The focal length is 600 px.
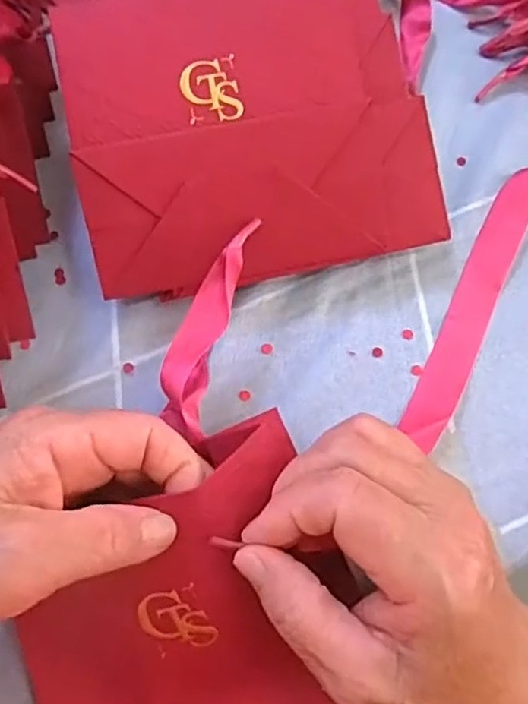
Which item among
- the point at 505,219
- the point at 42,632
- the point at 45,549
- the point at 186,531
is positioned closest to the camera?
the point at 45,549

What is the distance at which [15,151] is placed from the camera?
29.1cm

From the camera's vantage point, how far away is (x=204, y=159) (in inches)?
10.64

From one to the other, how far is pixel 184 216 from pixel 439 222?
12.5 cm

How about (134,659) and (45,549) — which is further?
(134,659)

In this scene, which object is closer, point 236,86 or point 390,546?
point 390,546

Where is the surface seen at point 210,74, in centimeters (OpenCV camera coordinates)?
(-2.5, -13.0, 27.5)

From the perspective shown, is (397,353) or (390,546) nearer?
(390,546)

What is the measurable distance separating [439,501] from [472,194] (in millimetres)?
190

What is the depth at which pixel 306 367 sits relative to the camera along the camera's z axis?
0.30 metres

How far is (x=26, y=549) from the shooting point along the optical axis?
17.6 centimetres

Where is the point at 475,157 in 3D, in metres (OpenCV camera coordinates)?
(0.117, -0.109, 0.336)

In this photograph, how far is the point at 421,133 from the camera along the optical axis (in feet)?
0.95

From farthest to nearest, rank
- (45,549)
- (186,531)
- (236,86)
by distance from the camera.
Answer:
1. (236,86)
2. (186,531)
3. (45,549)

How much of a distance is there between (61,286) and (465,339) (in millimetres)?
207

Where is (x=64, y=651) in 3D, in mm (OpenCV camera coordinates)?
(-83, 124, 248)

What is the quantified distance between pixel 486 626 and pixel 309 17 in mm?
275

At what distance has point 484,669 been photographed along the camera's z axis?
0.648ft

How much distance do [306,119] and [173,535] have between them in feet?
0.63

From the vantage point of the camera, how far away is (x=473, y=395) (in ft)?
0.98

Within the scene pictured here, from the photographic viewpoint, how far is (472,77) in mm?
351

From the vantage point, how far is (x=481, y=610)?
19.2cm

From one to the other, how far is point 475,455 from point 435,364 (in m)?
0.05
